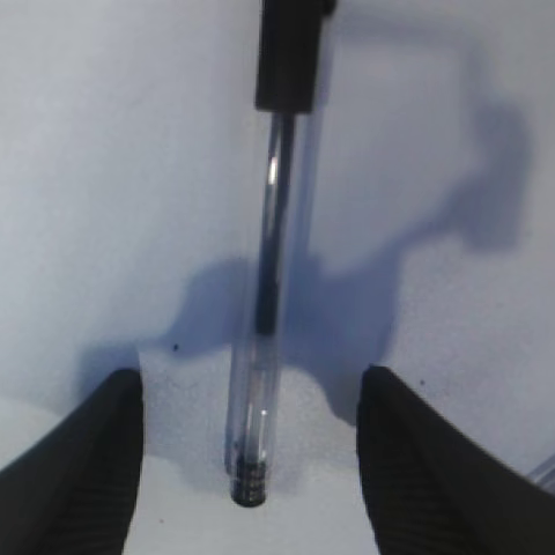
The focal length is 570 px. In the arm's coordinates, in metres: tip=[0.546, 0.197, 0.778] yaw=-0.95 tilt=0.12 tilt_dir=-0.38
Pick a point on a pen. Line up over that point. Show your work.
Pen: pixel (290, 22)
Spot straight below the gripper: (250, 401)
Error right in the picture ~ 0.005 m
Error up in the picture ~ 0.075 m
Picture right, in the arm's axes = (cos(yaw), sin(yaw)) = (cos(-0.95), sin(-0.95)) = (0.582, -0.813)
Picture up, in the arm's axes = (-sin(yaw), cos(yaw)) = (0.813, 0.582)
Move = error right * picture right + error up * picture up = 0.005 * (0.582, -0.813) + 0.075 * (0.813, 0.582) = (0.064, 0.040) m
New position = tip + move = (0.546, 0.197) + (0.064, 0.040) = (0.610, 0.237) m
Distance to move = sqrt(0.064**2 + 0.040**2) = 0.075 m
Already lined up (within 0.02 m)? 0.075 >= 0.02, so no
